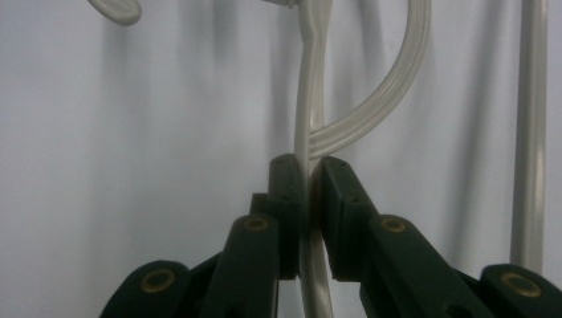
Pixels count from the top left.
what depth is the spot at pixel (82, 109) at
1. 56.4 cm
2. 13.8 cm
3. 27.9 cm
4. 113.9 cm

2

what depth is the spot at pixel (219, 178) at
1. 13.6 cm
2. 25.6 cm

1

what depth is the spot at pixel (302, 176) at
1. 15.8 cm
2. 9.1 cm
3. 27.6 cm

2

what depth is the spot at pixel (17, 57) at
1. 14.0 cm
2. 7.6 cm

1

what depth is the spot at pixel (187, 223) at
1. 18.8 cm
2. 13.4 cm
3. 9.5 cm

2

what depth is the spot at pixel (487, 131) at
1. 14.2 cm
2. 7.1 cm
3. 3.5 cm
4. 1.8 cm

1

